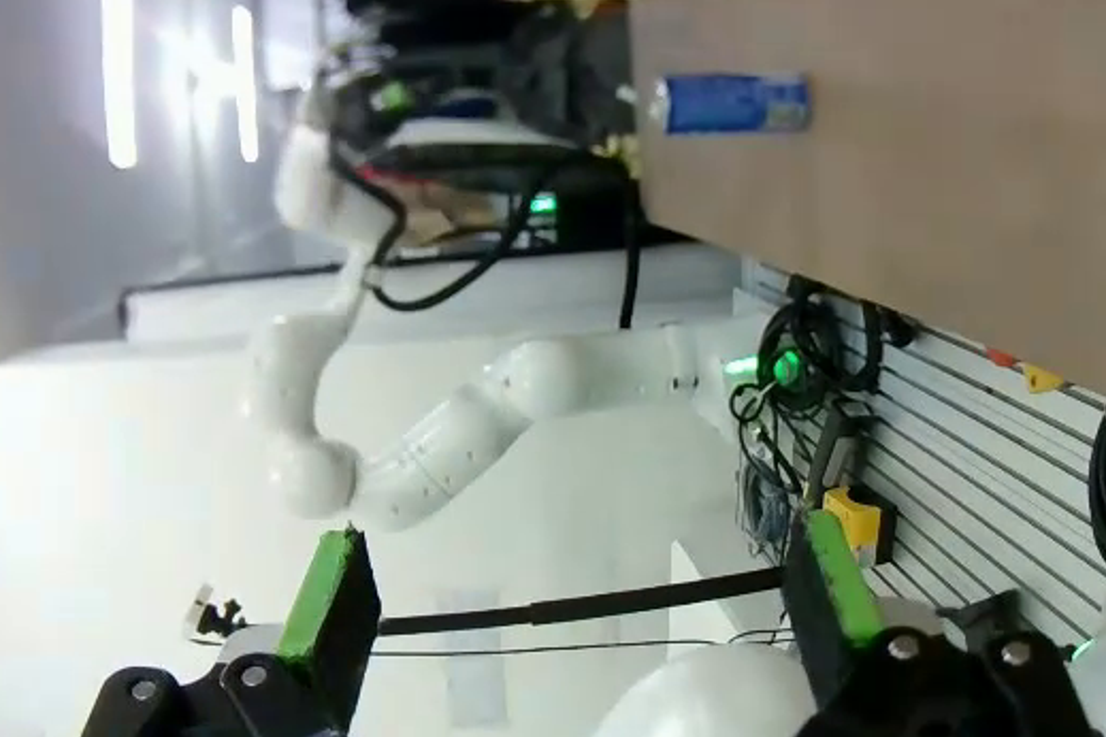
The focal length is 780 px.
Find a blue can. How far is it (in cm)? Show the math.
Pixel: (734, 103)
Edge pixels: (734, 75), (734, 133)
Size in pixels = 133 − 75 = 58 px
Physical size ≈ 4.8 cm
Distance from the camera = focal length × physical size / size in pixels = 780 × 4.8 / 58 = 64.6 cm
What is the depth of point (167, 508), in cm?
186.8
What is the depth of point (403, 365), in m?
1.81
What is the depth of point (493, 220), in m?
1.87
